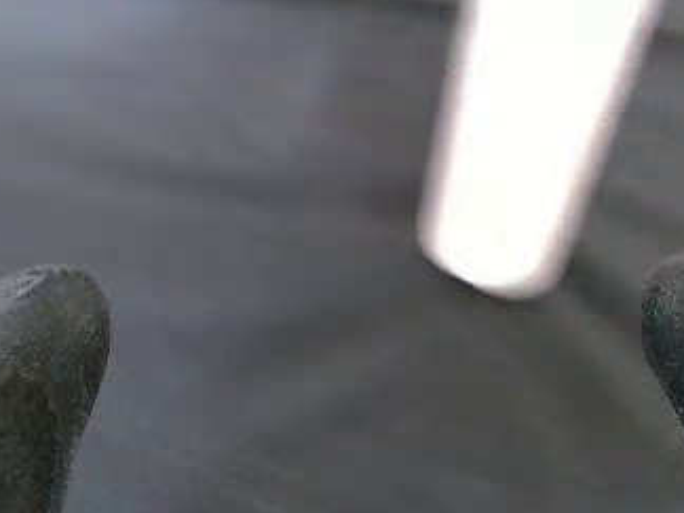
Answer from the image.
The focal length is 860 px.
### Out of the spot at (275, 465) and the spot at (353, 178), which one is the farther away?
the spot at (353, 178)

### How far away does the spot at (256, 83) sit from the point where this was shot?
roughly 31 centimeters

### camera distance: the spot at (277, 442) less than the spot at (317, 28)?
yes

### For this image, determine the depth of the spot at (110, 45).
roughly 32 centimeters

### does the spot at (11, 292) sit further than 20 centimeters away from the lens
no

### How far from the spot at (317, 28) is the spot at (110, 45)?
roughly 8 centimeters

